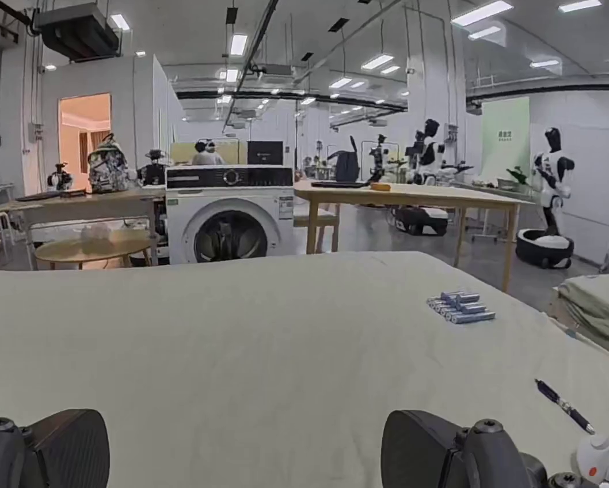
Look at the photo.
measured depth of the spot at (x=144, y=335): 1.7 ft
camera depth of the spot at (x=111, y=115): 17.0 ft
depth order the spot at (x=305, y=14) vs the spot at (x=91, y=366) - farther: the spot at (x=305, y=14)
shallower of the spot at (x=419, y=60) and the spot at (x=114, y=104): the spot at (x=114, y=104)
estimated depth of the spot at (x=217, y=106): 25.5 ft
